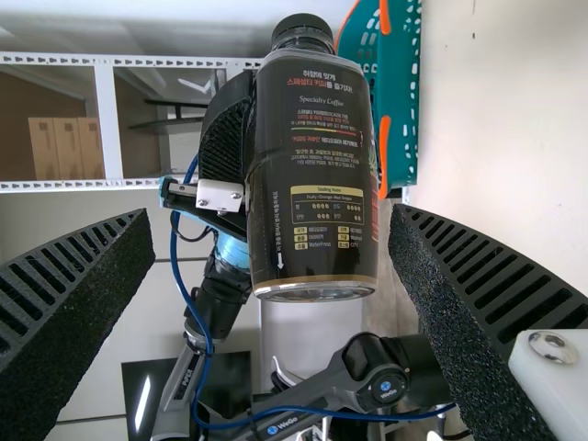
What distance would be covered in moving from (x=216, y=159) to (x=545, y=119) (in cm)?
31.5

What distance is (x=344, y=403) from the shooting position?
48.1 centimetres

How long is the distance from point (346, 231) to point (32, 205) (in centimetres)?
303.6

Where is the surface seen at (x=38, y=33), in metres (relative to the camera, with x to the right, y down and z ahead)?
(-0.831, -0.604, 1.156)

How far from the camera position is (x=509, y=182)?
0.394 metres

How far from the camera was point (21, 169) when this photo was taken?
1174 mm

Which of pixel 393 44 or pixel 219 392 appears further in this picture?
pixel 219 392

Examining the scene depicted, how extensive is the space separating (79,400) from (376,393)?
10.452ft

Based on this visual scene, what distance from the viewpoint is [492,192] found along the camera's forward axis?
42.1 centimetres

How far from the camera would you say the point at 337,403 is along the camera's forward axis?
0.482 metres

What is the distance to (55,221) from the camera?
2566 mm

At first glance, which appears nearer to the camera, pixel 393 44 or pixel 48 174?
pixel 393 44

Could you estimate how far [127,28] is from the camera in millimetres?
1131

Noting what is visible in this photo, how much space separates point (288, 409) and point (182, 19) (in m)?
1.087

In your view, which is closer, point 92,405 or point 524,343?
point 524,343

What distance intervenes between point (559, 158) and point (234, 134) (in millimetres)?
302

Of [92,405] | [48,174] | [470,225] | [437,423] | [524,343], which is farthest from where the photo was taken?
[92,405]

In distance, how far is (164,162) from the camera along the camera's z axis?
1.589m

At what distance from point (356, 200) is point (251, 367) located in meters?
2.749

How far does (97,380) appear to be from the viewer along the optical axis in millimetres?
2814

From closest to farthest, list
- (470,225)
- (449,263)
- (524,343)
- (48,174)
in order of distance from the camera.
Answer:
(524,343) → (449,263) → (470,225) → (48,174)

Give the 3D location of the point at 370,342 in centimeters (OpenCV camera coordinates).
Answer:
(10.7, 17.2, 50.8)

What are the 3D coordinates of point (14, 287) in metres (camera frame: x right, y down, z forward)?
(-0.058, 0.014, 0.073)
